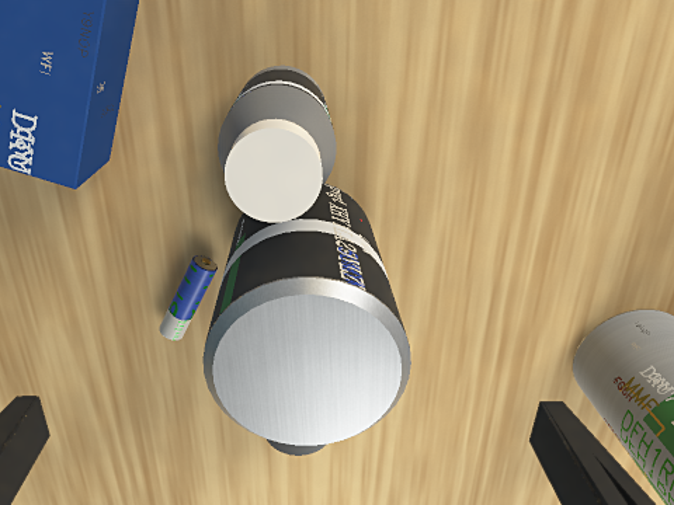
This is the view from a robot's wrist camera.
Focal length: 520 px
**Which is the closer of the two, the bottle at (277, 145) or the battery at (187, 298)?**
the bottle

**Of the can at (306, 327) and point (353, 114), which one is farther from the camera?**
point (353, 114)

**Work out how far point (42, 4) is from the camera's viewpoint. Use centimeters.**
18.2 centimeters

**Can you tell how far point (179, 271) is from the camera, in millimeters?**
284 millimeters

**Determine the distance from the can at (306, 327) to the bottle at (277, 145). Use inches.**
2.4 inches

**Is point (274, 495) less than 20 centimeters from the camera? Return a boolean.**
false

